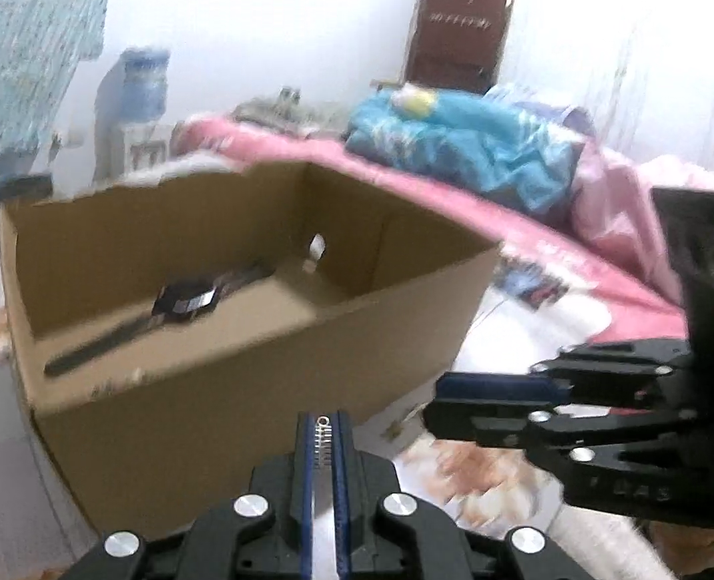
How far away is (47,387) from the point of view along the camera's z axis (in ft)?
0.712

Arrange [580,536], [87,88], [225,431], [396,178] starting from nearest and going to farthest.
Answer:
[225,431] → [580,536] → [396,178] → [87,88]

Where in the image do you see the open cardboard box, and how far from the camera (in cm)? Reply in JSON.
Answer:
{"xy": [209, 360], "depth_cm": 12.5}

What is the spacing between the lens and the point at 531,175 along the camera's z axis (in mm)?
712

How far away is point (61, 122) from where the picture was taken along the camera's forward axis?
4.840 feet

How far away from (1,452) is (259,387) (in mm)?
179

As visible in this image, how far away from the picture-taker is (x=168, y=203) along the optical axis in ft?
0.995

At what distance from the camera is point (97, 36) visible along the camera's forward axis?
1.388 m

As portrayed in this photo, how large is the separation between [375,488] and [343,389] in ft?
0.402

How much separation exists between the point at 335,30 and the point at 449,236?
2673mm

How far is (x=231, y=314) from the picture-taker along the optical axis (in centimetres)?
33.2

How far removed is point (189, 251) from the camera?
1.116 ft

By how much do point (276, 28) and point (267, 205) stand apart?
7.444 feet

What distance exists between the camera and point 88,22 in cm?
131.5

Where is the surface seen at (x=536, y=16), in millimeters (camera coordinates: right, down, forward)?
(1289, -1920, 2200)

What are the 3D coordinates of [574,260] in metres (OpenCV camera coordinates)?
(0.332, -0.051, 0.566)

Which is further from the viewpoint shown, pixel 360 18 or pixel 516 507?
pixel 360 18

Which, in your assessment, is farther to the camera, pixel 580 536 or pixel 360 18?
pixel 360 18

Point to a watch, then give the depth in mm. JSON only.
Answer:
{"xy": [181, 300], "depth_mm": 314}
